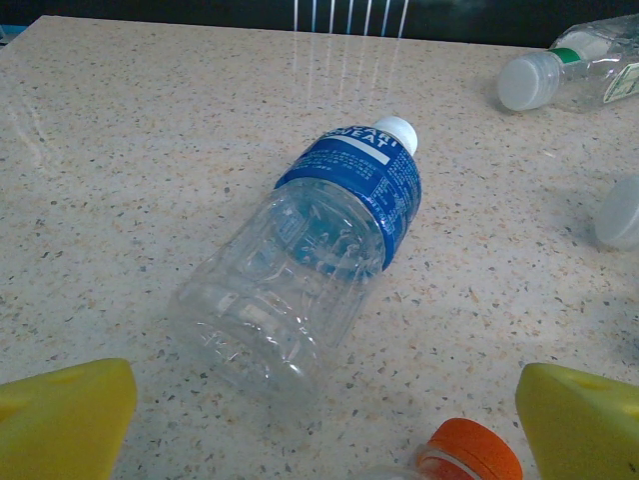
[request] Which direction, as seen by the camera, would carry the orange cap at column 469, row 452 away from the blue label at column 361, row 182 rather than toward it: left or right?
[reply] right
[request] Which direction should a lid resting on the orange cap at column 469, row 452 be shifted in the image to cover the blue label at column 361, row 182 instead, right or left?
[reply] left
